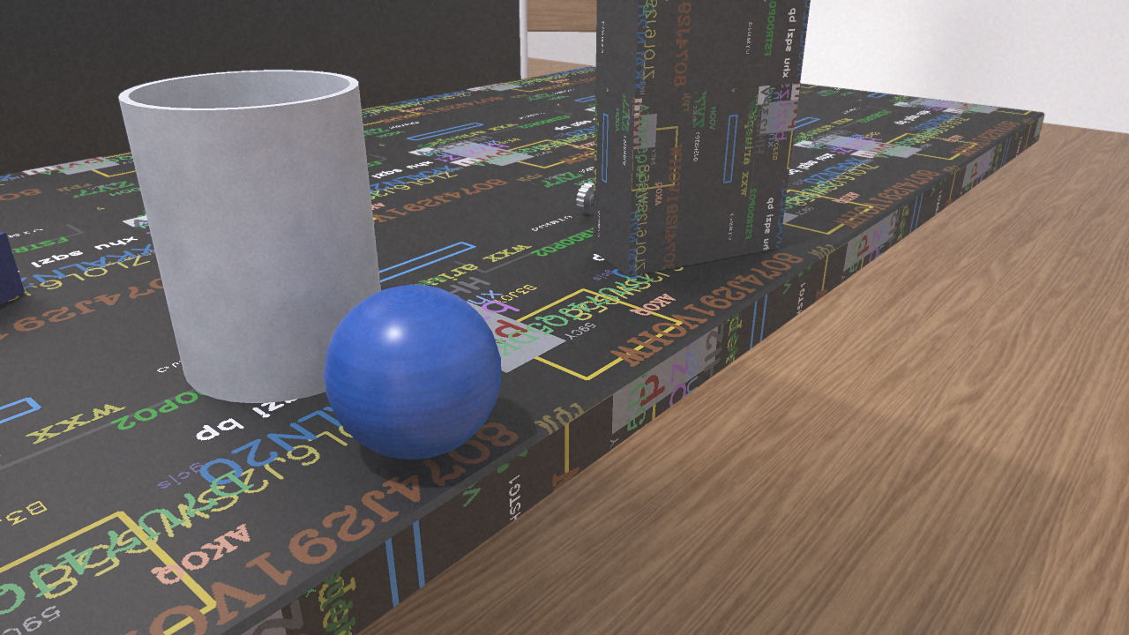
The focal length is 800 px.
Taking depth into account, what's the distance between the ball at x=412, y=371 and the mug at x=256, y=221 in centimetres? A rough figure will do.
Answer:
8
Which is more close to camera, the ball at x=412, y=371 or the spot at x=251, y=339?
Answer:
ball at x=412, y=371
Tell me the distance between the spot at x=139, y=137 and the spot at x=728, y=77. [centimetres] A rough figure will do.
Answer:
26
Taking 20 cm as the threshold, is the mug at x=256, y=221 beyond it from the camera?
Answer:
Yes.
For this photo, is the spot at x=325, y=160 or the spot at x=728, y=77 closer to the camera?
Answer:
spot at x=325, y=160
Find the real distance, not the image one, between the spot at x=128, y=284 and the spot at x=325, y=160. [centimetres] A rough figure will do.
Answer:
19
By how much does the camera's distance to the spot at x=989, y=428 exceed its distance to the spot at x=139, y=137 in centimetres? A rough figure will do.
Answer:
134
